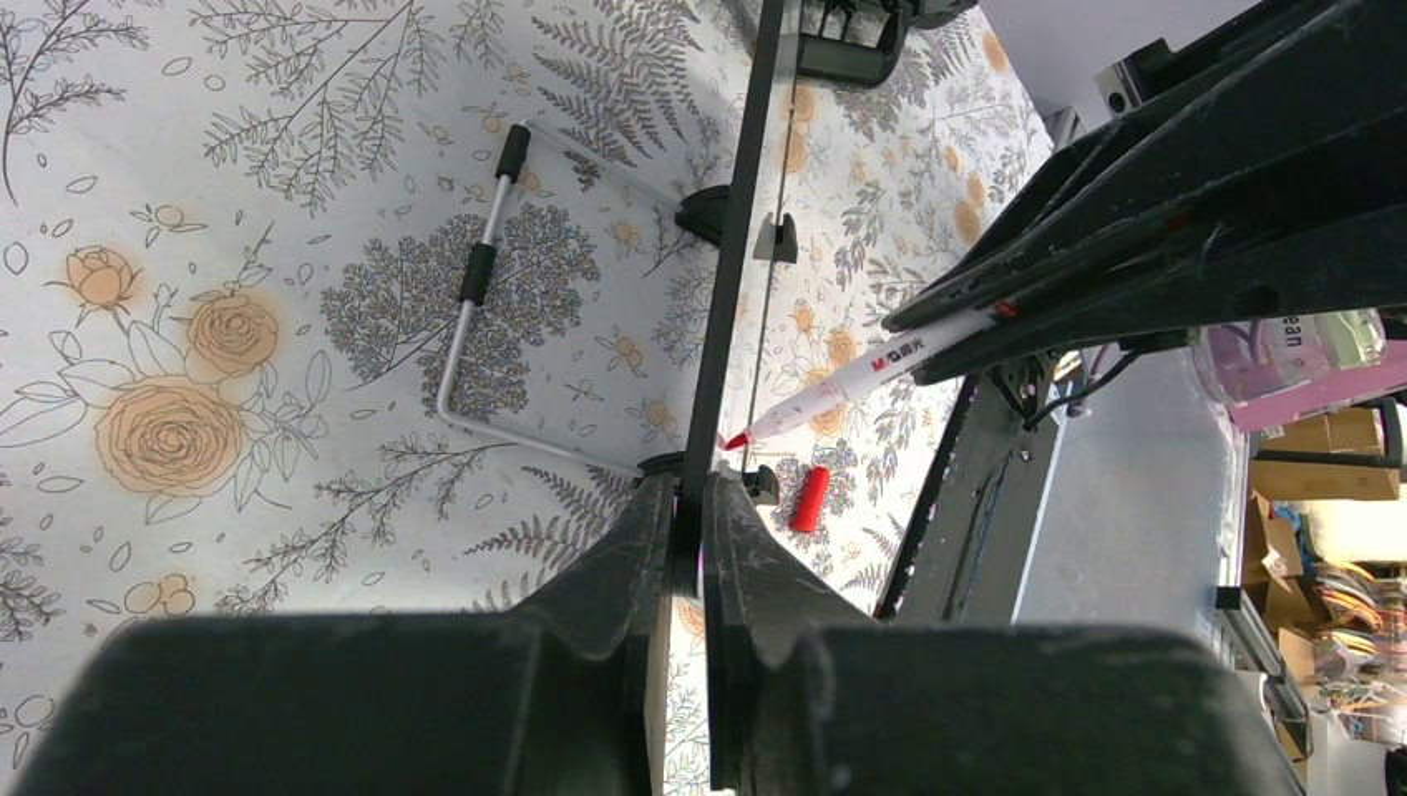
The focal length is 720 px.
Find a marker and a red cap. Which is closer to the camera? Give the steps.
Marker: pixel (911, 349), depth ≈ 19.1 cm
Red cap: pixel (818, 480), depth ≈ 41.9 cm
Depths: 19.1 < 41.9
Closer: marker
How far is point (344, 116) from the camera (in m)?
0.287
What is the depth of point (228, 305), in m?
0.251
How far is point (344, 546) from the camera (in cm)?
26.2
